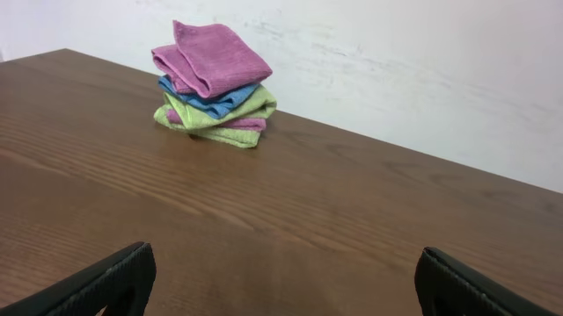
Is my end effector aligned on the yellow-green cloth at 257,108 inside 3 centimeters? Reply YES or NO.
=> NO
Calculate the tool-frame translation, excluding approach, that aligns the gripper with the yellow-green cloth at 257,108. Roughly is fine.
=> left by 4 centimeters, down by 6 centimeters
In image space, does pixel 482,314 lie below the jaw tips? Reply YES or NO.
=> YES
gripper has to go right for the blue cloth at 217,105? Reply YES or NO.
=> NO
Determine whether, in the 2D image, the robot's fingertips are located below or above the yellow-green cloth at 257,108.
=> below
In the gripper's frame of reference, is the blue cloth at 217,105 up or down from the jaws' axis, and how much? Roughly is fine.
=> down by 4 centimeters
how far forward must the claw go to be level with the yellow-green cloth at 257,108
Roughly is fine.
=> 37 centimeters
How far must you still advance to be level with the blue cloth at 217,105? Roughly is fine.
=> 34 centimeters
